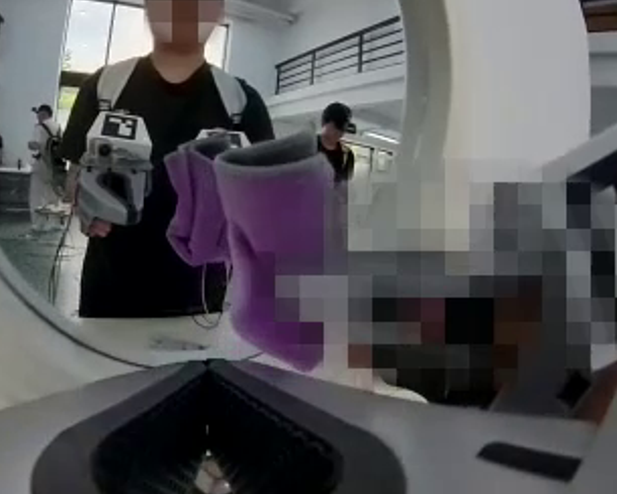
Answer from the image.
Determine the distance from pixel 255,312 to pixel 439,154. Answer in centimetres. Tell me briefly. The 3D distance between pixel 255,312 and pixel 439,154 comes to 29 centimeters.
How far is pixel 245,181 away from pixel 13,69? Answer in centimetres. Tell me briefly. The distance from pixel 245,181 to pixel 13,69 is 596 centimeters.
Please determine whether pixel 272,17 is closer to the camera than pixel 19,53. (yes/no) No.
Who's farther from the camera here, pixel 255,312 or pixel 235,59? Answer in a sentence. Of pixel 255,312 and pixel 235,59, the one sitting further away is pixel 235,59.
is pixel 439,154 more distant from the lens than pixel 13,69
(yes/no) No.
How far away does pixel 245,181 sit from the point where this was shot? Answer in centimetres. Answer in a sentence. As far as I can tell, pixel 245,181 is 14 centimeters from the camera.
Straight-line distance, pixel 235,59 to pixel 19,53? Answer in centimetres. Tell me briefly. Between pixel 235,59 and pixel 19,53, the distance is 383 centimeters.
